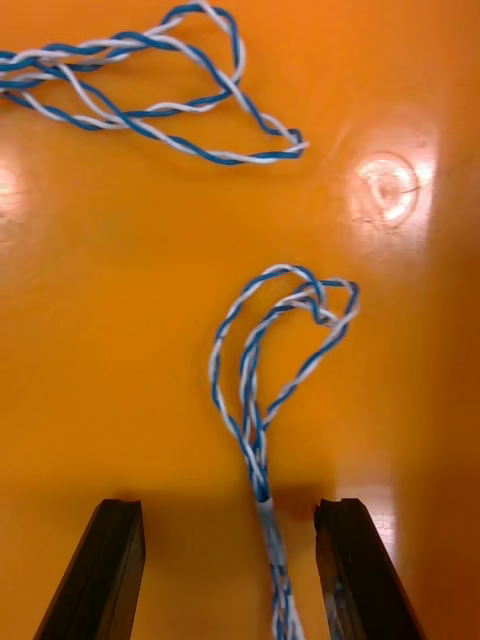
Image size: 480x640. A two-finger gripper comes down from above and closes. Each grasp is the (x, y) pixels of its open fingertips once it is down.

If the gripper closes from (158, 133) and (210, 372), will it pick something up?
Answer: No

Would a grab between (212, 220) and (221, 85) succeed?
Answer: Yes

